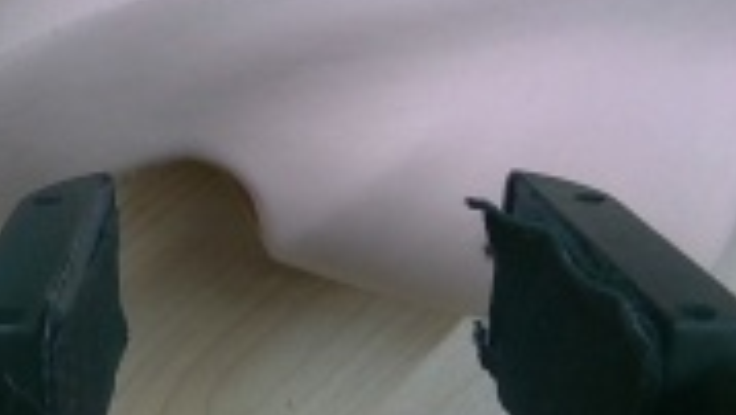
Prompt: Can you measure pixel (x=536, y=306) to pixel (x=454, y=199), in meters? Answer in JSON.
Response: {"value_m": 0.050}

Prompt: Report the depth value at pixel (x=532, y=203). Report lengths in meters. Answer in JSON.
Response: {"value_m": 0.109}

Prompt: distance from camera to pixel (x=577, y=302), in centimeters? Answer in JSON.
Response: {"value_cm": 9.3}

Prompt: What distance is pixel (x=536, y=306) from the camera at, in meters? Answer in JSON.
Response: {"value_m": 0.102}

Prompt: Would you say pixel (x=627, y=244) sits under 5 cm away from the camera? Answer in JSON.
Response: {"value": false}

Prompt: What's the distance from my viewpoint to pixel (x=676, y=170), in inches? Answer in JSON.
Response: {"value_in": 6.4}

